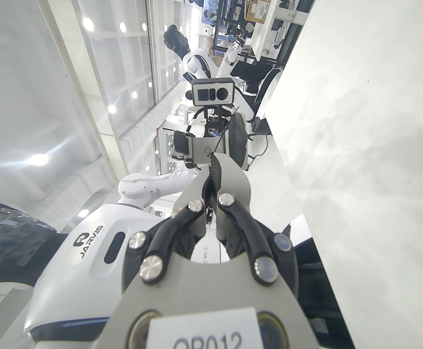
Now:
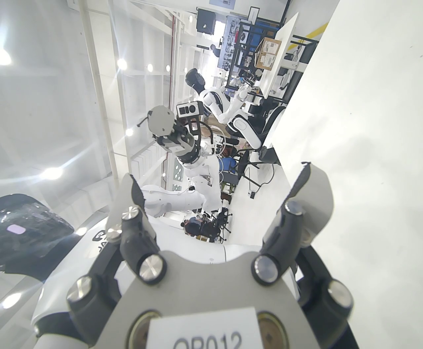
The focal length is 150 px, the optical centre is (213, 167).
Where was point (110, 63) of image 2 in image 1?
[73, 24]
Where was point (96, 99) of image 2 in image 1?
[66, 72]
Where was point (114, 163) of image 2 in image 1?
[102, 144]
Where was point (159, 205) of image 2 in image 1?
[147, 192]
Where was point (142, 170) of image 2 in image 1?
[133, 149]
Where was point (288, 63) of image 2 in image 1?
[284, 13]
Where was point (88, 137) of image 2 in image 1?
[66, 118]
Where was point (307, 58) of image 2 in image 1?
[306, 5]
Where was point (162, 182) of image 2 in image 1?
[156, 160]
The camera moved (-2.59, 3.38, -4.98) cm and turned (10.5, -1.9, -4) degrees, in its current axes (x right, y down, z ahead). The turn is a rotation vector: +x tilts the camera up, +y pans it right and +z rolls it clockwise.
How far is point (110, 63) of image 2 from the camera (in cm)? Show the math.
Match in image 1: (73, 24)
Lens distortion: too large to triangulate
Depth by eye ≈ 286.2 cm
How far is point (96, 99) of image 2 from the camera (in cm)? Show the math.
Match in image 1: (66, 72)
Lens distortion: too large to triangulate
Depth by eye ≈ 315.0 cm
